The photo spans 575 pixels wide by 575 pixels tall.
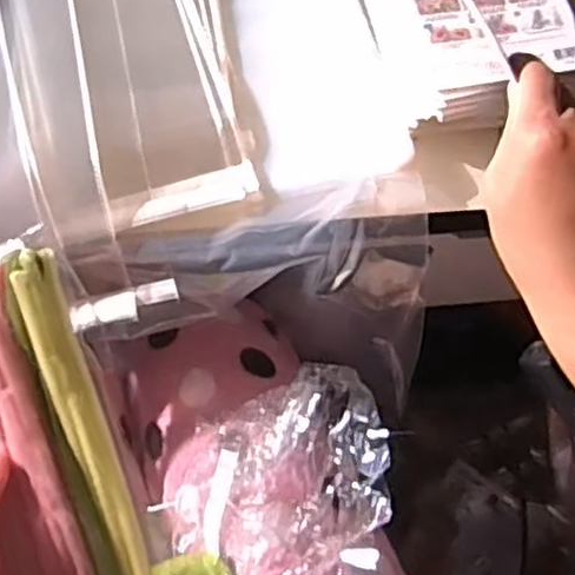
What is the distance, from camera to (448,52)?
20.12 inches

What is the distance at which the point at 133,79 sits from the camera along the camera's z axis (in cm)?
54.0

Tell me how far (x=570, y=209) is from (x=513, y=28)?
8.63 inches

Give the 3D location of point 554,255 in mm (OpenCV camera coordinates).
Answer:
(119, -15, 357)

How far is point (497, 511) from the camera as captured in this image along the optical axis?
0.885 metres

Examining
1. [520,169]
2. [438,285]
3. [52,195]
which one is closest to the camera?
[520,169]

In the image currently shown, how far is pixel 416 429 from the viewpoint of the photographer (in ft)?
3.347

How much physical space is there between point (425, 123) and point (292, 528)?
0.273 meters

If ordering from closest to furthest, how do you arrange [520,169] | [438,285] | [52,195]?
[520,169] < [52,195] < [438,285]

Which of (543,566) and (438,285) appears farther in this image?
(543,566)

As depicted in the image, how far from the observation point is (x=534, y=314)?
1.220ft

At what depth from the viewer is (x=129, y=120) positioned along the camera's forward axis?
518mm

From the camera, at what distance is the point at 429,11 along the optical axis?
0.521 meters

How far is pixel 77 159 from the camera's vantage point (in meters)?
0.503

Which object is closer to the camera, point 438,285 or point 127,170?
point 127,170

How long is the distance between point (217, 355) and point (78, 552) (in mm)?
260

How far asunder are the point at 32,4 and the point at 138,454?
1.108ft

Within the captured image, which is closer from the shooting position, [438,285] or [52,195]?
[52,195]

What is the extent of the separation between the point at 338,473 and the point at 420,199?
7.00 inches

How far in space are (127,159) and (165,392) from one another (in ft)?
0.566

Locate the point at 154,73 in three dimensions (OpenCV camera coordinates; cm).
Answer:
(-9.5, -15.3, 55.3)

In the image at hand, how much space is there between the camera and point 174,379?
579 mm

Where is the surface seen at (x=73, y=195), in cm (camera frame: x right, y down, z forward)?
(-13.5, -5.9, 49.8)
